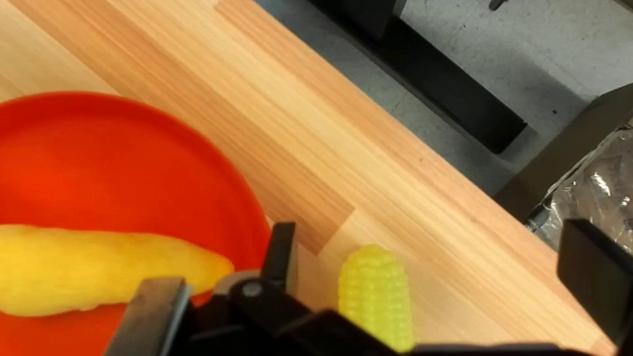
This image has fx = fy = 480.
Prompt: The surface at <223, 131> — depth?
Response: 9.9 in.

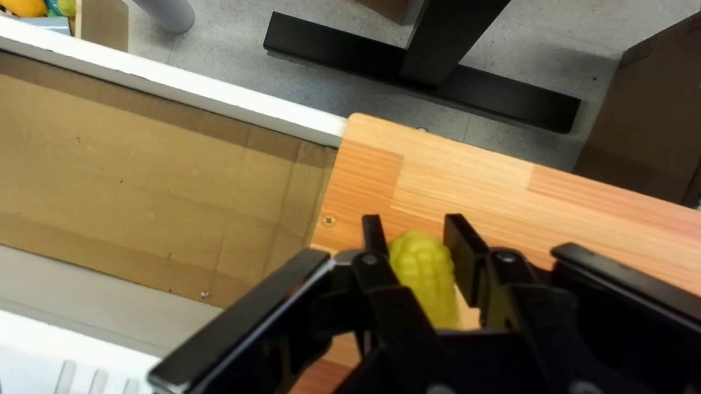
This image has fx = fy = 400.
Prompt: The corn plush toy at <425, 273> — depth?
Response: 6.3 in.

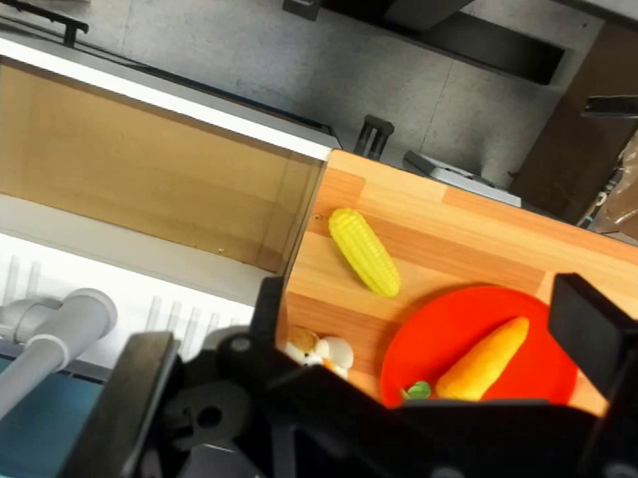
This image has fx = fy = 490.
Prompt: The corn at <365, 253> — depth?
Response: 16.4 in.

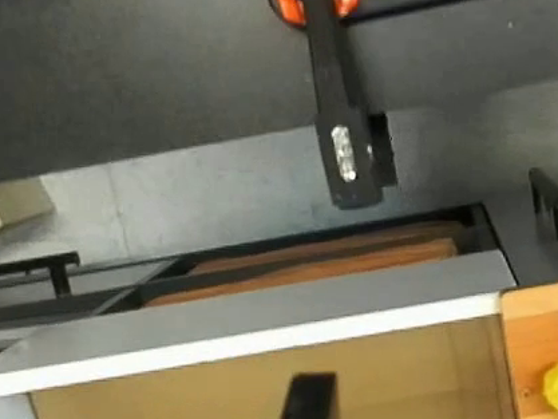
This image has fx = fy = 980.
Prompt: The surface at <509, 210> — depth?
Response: 37.7 in.

